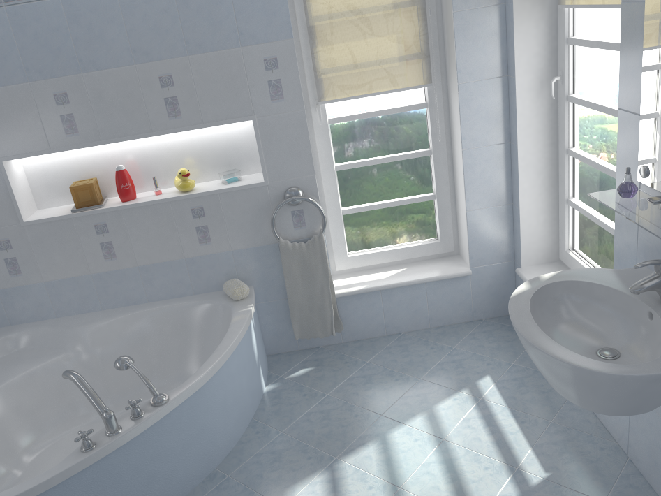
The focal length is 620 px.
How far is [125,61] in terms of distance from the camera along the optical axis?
290cm

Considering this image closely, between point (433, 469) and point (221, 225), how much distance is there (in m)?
1.59

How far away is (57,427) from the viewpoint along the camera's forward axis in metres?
3.06

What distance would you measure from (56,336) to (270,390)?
1.16 meters

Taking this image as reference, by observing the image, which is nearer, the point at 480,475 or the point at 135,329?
the point at 480,475

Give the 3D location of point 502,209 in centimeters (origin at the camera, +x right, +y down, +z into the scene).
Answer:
(92, -21, 332)

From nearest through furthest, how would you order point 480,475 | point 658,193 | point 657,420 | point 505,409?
point 658,193 < point 657,420 < point 480,475 < point 505,409

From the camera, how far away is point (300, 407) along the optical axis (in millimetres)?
3028

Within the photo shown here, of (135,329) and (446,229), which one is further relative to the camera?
(446,229)

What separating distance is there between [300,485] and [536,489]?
3.04 ft

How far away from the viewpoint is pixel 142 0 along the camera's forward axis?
2.81 metres

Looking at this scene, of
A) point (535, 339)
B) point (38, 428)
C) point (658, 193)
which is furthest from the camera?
point (38, 428)

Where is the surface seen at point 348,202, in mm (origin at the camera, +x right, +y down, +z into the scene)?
(101, -254, 3452)

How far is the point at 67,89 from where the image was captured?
293 centimetres

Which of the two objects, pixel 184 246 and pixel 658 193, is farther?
pixel 184 246

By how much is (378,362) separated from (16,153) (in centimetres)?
211

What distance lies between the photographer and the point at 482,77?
10.0ft

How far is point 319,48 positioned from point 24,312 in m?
2.10

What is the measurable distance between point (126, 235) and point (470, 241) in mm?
1827

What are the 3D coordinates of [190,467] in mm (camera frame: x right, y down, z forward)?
(-588, 918, 2576)

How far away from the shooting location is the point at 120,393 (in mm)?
3188

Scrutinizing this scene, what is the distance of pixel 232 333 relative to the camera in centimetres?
289

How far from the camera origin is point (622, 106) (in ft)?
6.73
